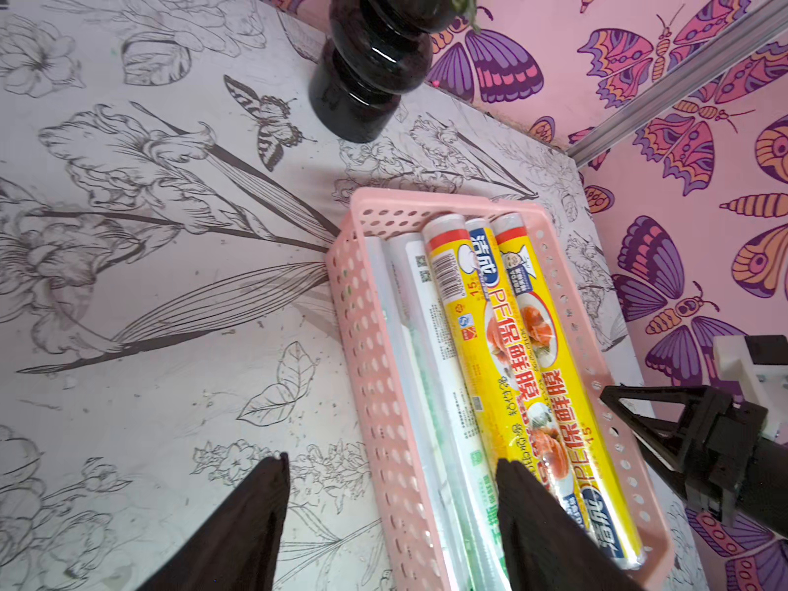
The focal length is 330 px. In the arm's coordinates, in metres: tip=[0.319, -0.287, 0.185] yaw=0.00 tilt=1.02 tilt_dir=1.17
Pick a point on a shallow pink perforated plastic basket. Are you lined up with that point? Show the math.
Shallow pink perforated plastic basket: pixel (385, 212)
Where the gripper would land, going straight down: (262, 463)
Error right in the image ≈ 0.046 m
Error up in the image ≈ 0.160 m
Image right, in the arm's axes = (cos(yaw), sin(yaw)) = (cos(0.00), sin(0.00)) = (1.000, 0.000)
Image up, in the arm's axes = (-sin(yaw), cos(yaw)) = (0.000, 1.000)
Move = error right × image right + error up × image up = 0.046 × (1.000, 0.000) + 0.160 × (0.000, 1.000) = (0.046, 0.160) m
Target = tip + move = (0.319, -0.287) + (0.046, 0.160) = (0.365, -0.127) m
Distance to move = √(0.046² + 0.160²) = 0.166 m
Lined up (within 0.02 m)? 0.166 ≥ 0.02, so no
